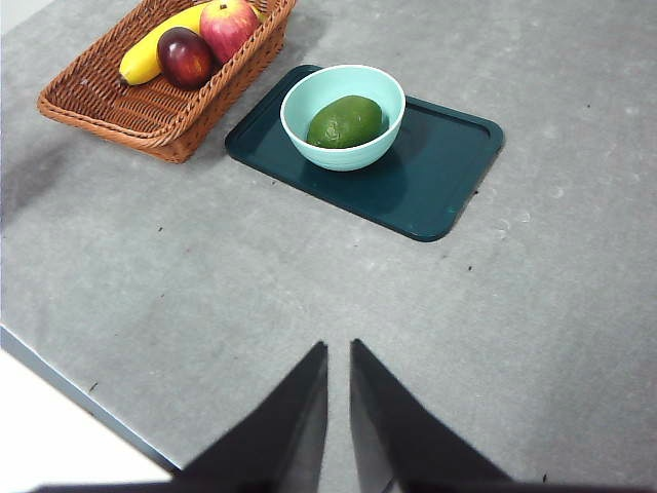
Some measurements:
Measured in 3D, the distance from the dark green avocado at (347,121) to the dark tray at (440,169) is 0.10 m.
The real width of the dark green avocado is roughly 0.07 m.
Looking through the camera, the dark green avocado is about 0.44 m away.
